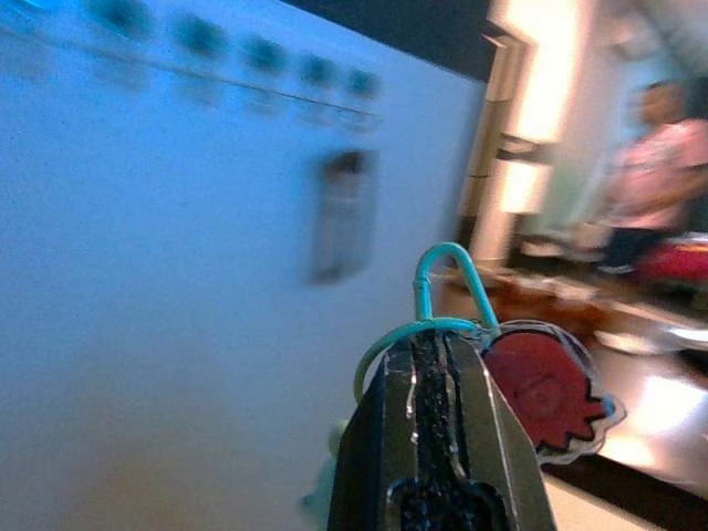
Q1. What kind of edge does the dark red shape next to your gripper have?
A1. Its edge is jagged or scalloped, with a clear border around it.

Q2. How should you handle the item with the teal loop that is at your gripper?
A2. Keep a steady, gentle grip on it and move smoothly so that the loop doesn't slip or snag.

Q3. I need to know which of the red flower-shaped tag at x=542, y=389 and pixel x=292, y=199 is farther from the camera.
A3. pixel x=292, y=199

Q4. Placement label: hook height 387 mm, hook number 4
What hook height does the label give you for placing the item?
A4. The label gives a hook height of 387 mm.

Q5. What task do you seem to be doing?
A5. You seem to be carrying a small looped item, perhaps to hang it on one of the hooks on the wall.

